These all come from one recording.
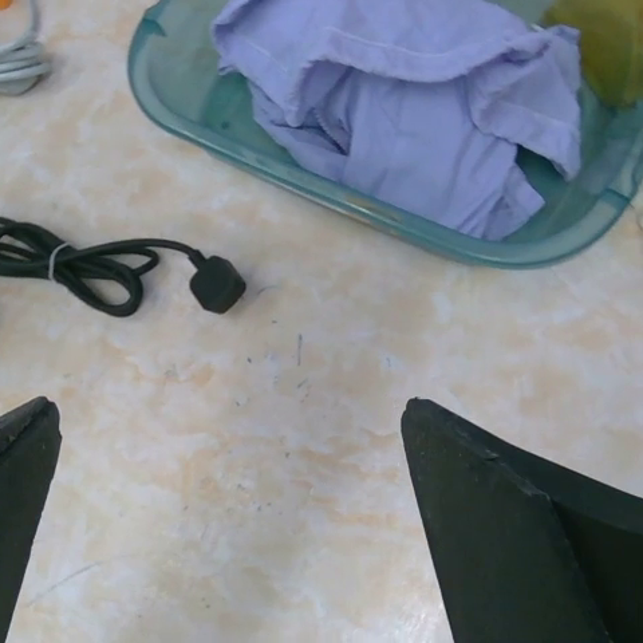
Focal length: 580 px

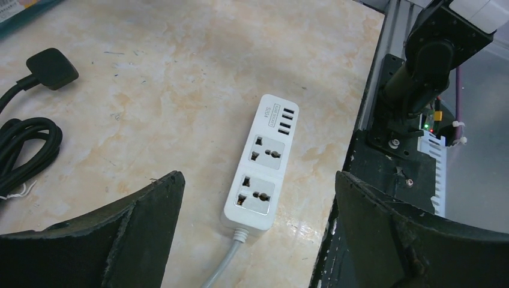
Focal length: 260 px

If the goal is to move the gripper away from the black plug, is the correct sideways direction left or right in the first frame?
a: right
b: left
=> a
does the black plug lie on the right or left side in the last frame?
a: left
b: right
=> a
